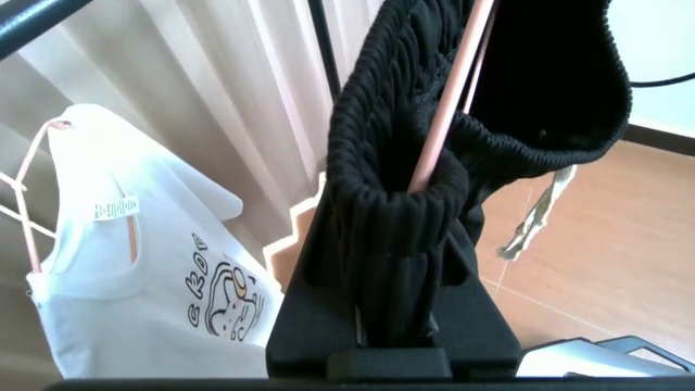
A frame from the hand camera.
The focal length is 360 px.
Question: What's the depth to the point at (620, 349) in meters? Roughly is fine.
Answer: 0.87 metres

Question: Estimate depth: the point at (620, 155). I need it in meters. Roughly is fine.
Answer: 1.51 metres

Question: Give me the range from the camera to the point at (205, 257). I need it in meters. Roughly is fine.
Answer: 0.51 metres

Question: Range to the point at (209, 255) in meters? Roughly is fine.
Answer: 0.53 metres

